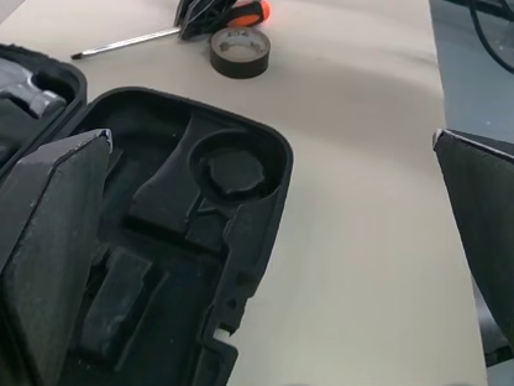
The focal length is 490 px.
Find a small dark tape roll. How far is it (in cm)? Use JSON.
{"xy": [239, 48], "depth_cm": 41.0}
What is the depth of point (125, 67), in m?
0.399
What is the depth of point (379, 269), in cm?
28.1
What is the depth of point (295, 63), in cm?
41.6
